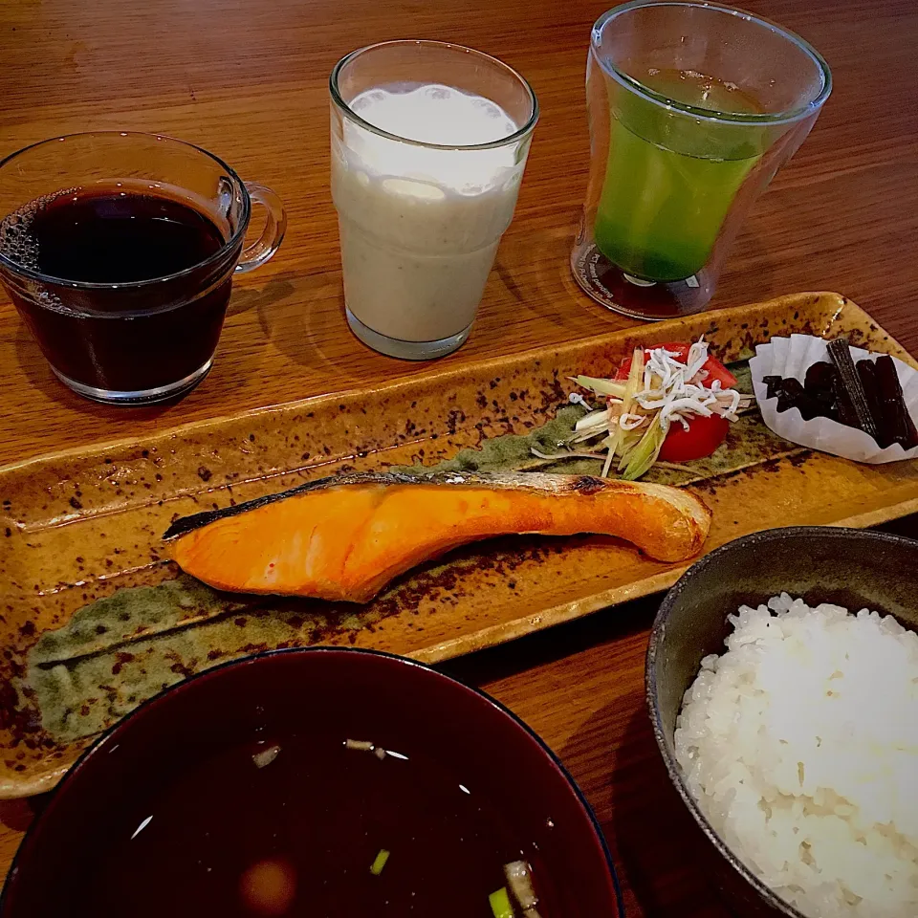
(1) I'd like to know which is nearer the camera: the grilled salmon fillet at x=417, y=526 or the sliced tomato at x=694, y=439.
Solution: the grilled salmon fillet
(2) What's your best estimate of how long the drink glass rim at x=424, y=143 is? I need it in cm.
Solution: 6.9 centimeters
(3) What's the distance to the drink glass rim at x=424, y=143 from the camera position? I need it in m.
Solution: 0.424 meters
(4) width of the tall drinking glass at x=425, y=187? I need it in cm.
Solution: 6.3 centimeters
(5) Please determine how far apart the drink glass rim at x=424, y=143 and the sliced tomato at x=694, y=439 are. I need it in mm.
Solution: 138 millimeters
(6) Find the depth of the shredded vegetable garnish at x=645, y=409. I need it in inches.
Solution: 18.1 inches
